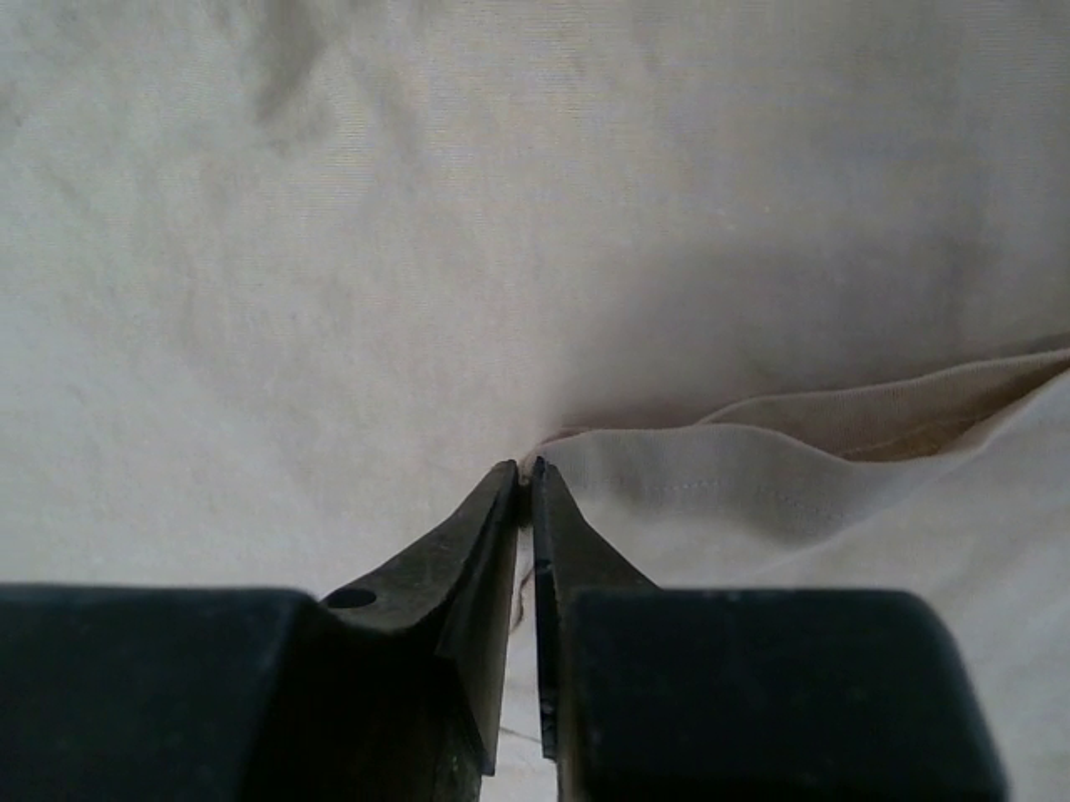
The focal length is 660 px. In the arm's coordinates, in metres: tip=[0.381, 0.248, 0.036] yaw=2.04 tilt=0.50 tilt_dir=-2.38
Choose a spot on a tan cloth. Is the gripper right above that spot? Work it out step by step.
Tan cloth: pixel (336, 251)
Going straight down, the gripper lands at: (541, 438)
Gap right in the image ≈ -0.049 m
Gap up in the image ≈ 0.046 m
Image right, in the arm's axes = (cos(yaw), sin(yaw)) = (cos(2.04), sin(2.04)) = (-0.452, 0.892)
Image up, in the arm's axes = (-sin(yaw), cos(yaw)) = (-0.892, -0.452)
Move = gap right * image right + gap up * image up = -0.049 * (-0.452, 0.892) + 0.046 * (-0.892, -0.452) = (-0.019, -0.065) m
New position = tip + move = (0.381, 0.248) + (-0.019, -0.065) = (0.362, 0.183) m
Distance to move = sqrt((-0.019)^2 + (-0.065)^2) = 0.068 m
Lined up (within 0.02 m)? 0.068 >= 0.02, so no
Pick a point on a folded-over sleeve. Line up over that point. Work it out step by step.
Folded-over sleeve: pixel (803, 485)
Going straight down, the gripper lands at: (541, 438)
Gap right in the image ≈ 0.063 m
Gap up in the image ≈ -0.005 m
Image right, in the arm's axes = (cos(yaw), sin(yaw)) = (cos(2.04), sin(2.04)) = (-0.452, 0.892)
Image up, in the arm's axes = (-sin(yaw), cos(yaw)) = (-0.892, -0.452)
Move = gap right * image right + gap up * image up = 0.063 * (-0.452, 0.892) + (-0.005) * (-0.892, -0.452) = (-0.024, 0.058) m
New position = tip + move = (0.381, 0.248) + (-0.024, 0.058) = (0.357, 0.306) m
Distance to move = sqrt((-0.024)^2 + 0.058^2) = 0.063 m
Lined up already (within 0.02 m)? 0.063 >= 0.02, so no
